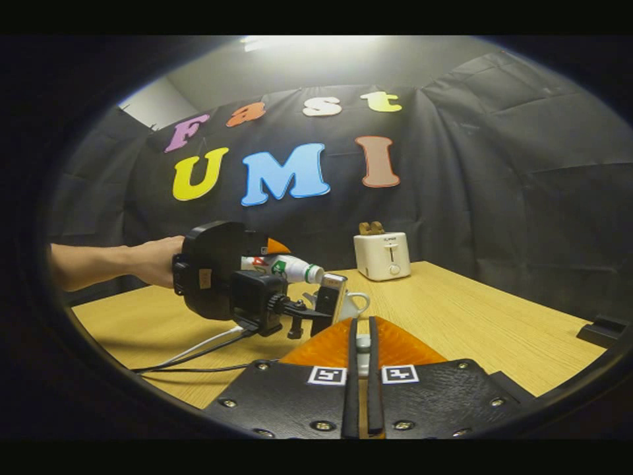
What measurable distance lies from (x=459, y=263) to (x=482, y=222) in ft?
0.678

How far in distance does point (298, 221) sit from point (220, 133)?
721mm

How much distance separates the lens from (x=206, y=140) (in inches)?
35.28

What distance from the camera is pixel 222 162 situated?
85.7cm

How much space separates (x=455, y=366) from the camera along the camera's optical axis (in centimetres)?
5.5

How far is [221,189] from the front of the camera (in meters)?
0.831

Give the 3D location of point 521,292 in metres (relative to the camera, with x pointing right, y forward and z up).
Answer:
(0.688, 0.431, -0.214)

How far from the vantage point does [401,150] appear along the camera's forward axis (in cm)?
79.2

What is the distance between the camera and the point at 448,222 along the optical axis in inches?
28.07

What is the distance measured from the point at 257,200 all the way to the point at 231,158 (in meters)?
0.299

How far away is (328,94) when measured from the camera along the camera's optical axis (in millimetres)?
891

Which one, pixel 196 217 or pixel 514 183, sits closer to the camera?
pixel 514 183

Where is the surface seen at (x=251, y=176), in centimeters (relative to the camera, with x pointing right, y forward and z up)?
(-28.0, 82.5, 28.8)

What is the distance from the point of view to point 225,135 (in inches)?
35.26

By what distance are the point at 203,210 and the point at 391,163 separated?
0.838m

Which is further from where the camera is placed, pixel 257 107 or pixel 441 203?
pixel 257 107

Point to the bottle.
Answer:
(282, 267)

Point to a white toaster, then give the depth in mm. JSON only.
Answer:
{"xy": [382, 256], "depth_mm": 557}

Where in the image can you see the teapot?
[353,305]

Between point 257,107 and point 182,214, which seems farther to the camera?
point 257,107

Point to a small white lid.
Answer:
(362, 343)
